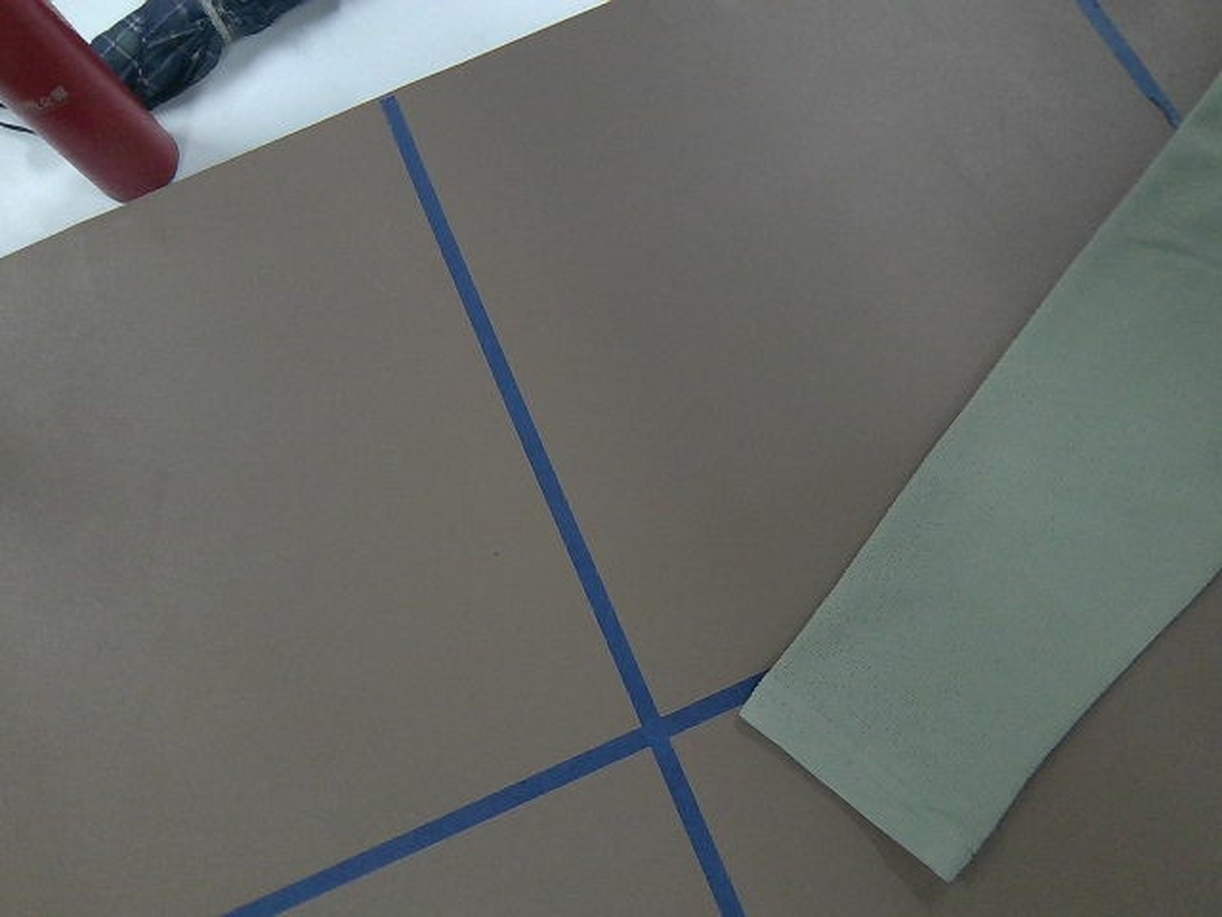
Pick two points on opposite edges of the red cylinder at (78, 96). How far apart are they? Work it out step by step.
Physical size ≈ 6.0 cm
Endpoints: (40, 133), (108, 69)
Size in the image = √((108 - 40)² + (133 - 69)²) = 93 px
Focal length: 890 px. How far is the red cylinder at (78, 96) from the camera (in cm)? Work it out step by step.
Depth = focal length × physical size / size in the image = 890 × 6.0 / 93 = 57.4 cm
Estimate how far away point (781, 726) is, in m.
0.43
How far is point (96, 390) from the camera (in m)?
0.50
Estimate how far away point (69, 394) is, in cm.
50.0
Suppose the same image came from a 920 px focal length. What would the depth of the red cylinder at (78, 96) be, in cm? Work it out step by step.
Depth = focal length × physical size / size in the image = 920 × 6.0 / 93 = 59.4 cm
